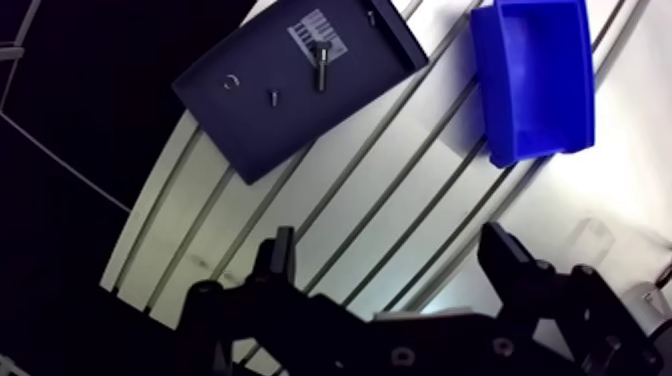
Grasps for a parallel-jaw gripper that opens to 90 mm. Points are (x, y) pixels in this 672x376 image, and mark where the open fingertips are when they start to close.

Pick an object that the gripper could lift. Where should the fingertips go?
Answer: [[303, 66], [338, 68]]

